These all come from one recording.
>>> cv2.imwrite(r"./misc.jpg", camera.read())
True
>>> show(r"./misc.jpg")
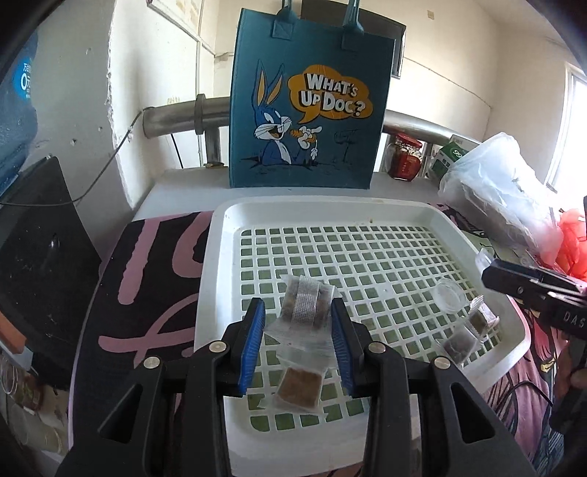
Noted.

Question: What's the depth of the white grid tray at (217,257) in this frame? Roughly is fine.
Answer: about 178 mm

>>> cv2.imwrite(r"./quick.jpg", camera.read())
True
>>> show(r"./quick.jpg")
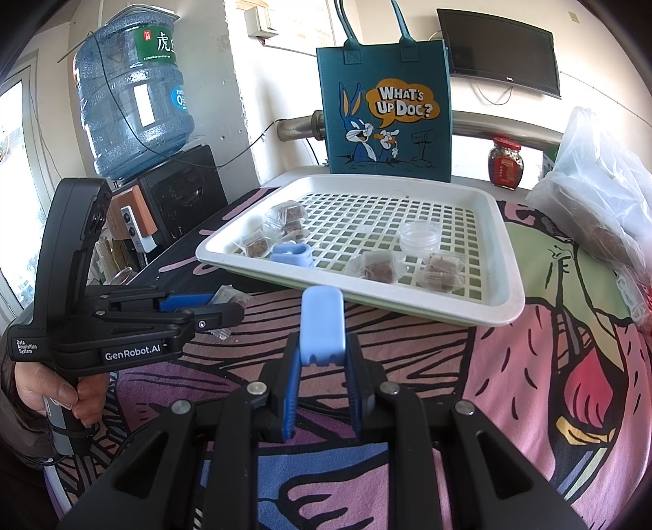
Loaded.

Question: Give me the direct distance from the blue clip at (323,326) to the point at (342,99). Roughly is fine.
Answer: about 477 mm

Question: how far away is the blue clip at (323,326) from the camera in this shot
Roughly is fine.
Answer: about 111 mm

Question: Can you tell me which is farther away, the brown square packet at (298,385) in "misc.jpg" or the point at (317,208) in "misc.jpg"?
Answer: the point at (317,208) in "misc.jpg"

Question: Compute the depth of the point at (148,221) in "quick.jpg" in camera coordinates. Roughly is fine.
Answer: about 387 mm

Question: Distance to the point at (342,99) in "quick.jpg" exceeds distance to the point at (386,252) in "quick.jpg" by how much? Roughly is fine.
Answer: about 202 mm

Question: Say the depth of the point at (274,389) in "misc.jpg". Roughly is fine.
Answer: about 126 mm

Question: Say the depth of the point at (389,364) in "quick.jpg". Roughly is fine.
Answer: about 159 mm

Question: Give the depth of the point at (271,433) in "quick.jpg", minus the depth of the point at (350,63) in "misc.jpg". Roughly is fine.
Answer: -199 mm

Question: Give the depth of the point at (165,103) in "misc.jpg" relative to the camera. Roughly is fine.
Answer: about 391 mm

